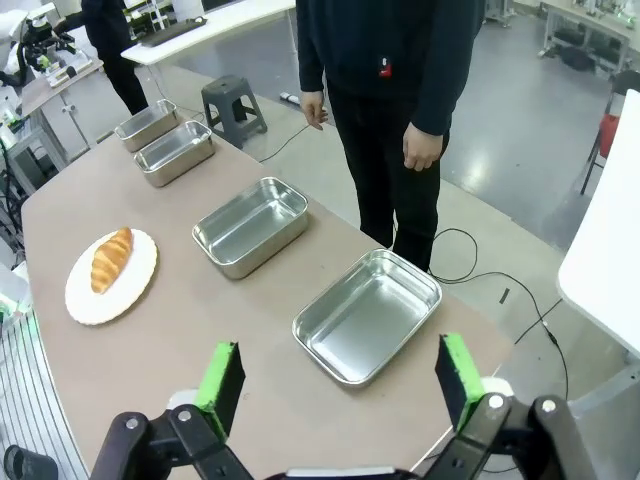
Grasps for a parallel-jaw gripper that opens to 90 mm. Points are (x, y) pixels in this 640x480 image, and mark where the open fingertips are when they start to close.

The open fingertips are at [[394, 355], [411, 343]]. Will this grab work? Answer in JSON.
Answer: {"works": false, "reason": "too_narrow"}

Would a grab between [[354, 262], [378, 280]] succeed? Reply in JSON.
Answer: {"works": true}

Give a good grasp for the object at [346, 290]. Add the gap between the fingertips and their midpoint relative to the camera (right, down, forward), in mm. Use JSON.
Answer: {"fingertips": [[339, 272], [360, 301]], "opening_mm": 60, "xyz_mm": [42, 57, 518]}

